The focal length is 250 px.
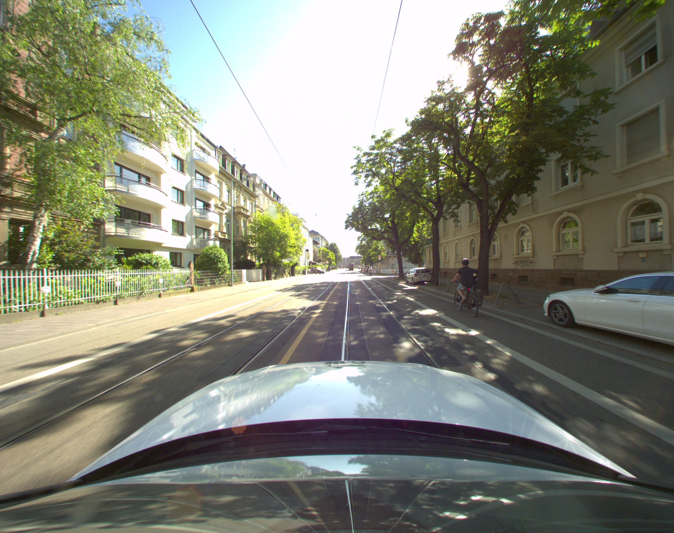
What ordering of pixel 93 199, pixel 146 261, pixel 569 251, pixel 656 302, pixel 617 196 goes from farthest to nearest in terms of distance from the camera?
pixel 146 261 → pixel 569 251 → pixel 93 199 → pixel 617 196 → pixel 656 302

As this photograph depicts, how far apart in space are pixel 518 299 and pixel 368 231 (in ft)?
70.8

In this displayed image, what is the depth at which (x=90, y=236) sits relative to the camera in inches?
509

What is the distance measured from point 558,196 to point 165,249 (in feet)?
89.4

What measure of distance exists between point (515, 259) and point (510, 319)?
33.8ft

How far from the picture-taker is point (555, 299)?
6.60 metres

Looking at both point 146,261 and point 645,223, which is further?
point 146,261

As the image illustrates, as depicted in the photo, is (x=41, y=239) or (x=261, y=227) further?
(x=261, y=227)

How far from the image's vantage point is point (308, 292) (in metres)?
15.7

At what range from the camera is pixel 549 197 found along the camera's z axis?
13.1 metres

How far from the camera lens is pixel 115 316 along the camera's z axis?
8.06 metres

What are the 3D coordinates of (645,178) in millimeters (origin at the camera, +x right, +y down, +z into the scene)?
(10605, -2979, 8807)

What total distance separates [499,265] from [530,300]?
7789 mm

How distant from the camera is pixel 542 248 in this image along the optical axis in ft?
44.6

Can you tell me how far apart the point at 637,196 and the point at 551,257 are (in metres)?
4.46

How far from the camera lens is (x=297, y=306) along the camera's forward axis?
397 inches

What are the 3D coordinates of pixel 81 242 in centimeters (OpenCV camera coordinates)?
(-1250, -104, 1212)

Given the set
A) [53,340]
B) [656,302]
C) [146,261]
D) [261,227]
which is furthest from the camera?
[261,227]

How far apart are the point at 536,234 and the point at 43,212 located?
2272cm

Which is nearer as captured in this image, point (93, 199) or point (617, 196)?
point (617, 196)

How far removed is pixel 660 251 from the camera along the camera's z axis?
8476 mm

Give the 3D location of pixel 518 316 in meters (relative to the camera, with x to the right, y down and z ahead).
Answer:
(5.53, 1.60, 7.89)

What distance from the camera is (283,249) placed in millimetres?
32685
